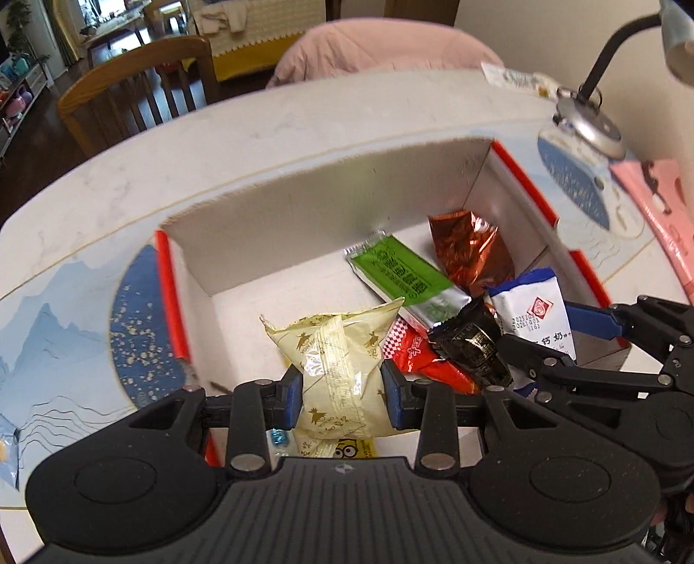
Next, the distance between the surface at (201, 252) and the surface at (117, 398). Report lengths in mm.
~166 millimetres
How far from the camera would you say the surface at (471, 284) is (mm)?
The surface at (471, 284) sits about 244 millimetres away.
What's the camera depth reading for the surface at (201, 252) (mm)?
That's 226 millimetres.
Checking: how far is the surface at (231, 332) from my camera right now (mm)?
It's roughly 268 millimetres from the lens.
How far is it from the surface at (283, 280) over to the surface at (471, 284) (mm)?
Somewhere around 161 millimetres.
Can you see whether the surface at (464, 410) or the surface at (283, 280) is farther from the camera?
The surface at (283, 280) is the farther one.
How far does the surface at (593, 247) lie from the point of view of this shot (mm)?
It's roughly 330 millimetres from the lens.
